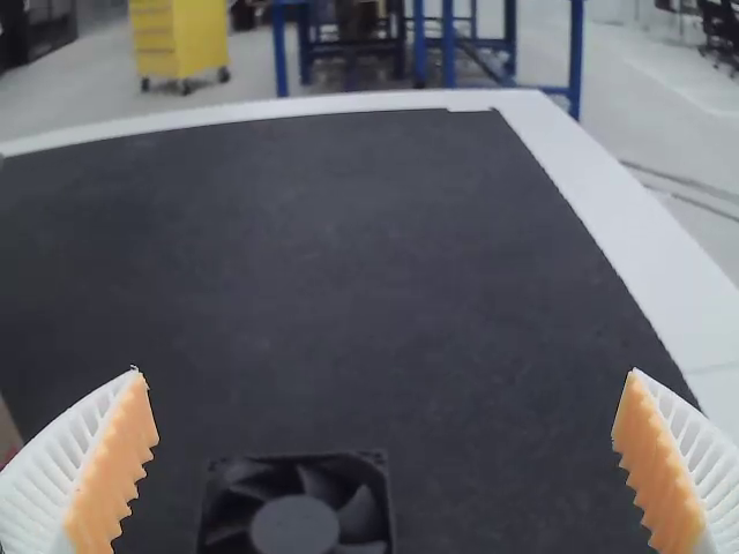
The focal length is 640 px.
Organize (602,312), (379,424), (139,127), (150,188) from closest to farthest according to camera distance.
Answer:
(379,424), (602,312), (150,188), (139,127)

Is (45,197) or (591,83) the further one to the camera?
(591,83)

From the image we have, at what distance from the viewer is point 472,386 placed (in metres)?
0.40

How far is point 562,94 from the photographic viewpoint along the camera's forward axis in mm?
2891

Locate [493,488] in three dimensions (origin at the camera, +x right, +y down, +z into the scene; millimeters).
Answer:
(62, 106, 323)

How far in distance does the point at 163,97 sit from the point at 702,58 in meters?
4.78

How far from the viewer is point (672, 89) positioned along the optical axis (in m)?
4.12

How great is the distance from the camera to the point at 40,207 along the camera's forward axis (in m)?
0.70

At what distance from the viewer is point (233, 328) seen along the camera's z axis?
0.46 meters

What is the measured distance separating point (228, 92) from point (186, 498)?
140.06 inches

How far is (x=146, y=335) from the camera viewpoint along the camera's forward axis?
17.90 inches

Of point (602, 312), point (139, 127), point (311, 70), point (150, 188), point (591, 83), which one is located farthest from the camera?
point (591, 83)

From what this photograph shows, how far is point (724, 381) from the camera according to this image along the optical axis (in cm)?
39.3

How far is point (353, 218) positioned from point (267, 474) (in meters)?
0.34

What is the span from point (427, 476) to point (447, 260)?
23.9 cm

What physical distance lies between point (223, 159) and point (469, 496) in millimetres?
596

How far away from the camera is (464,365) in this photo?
41.5cm

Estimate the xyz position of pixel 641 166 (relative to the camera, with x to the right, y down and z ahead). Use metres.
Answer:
(1.261, -0.596, 2.767)

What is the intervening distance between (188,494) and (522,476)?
18.5 centimetres

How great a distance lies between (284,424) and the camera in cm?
37.3

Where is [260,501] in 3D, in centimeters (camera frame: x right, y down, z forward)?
(-5.8, 10.5, 29.6)

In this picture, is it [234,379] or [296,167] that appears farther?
[296,167]
